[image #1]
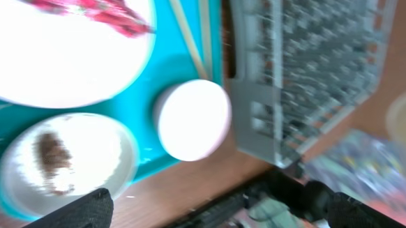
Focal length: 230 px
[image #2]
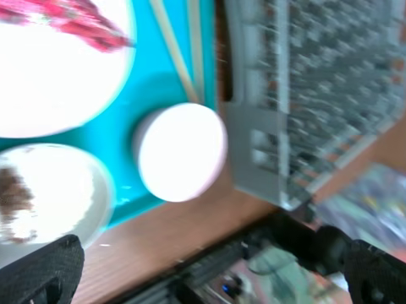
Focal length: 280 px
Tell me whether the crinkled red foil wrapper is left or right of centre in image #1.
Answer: left
